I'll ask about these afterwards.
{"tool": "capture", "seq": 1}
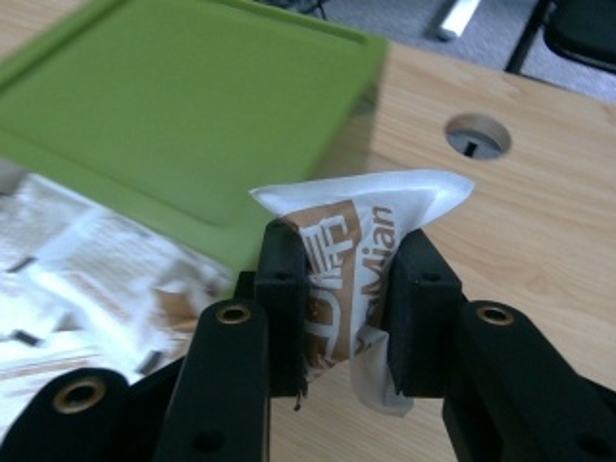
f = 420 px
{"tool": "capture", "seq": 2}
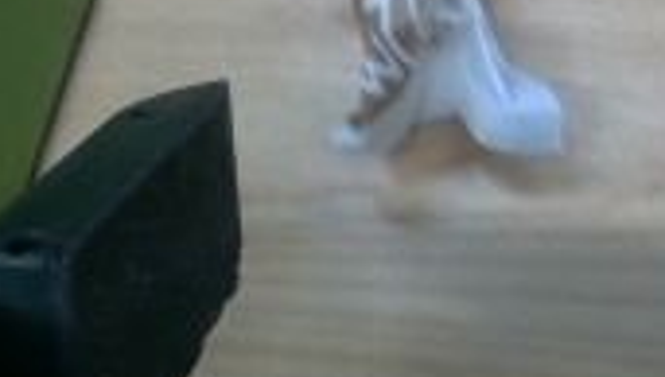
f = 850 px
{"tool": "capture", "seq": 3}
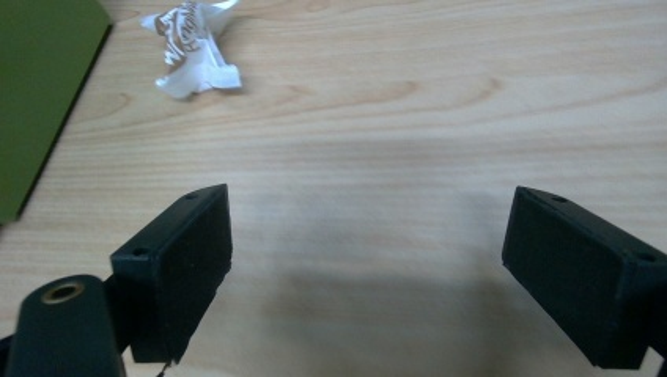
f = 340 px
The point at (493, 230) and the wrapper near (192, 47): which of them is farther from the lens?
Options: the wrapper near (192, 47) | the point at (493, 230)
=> the wrapper near (192, 47)
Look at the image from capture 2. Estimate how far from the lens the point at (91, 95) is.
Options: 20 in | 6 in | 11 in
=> 6 in
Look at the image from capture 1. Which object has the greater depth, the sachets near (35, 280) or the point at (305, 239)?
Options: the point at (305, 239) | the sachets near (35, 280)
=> the sachets near (35, 280)
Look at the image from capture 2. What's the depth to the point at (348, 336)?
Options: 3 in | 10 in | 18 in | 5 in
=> 5 in
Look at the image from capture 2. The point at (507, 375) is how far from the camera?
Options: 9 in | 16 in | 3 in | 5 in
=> 5 in
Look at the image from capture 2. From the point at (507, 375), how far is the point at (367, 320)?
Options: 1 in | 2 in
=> 1 in
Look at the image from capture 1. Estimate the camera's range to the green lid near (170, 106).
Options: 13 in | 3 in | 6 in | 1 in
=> 6 in
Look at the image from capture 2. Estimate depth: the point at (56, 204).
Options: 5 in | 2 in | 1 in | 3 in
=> 3 in
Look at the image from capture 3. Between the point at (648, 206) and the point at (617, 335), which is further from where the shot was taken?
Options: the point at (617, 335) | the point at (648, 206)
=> the point at (648, 206)
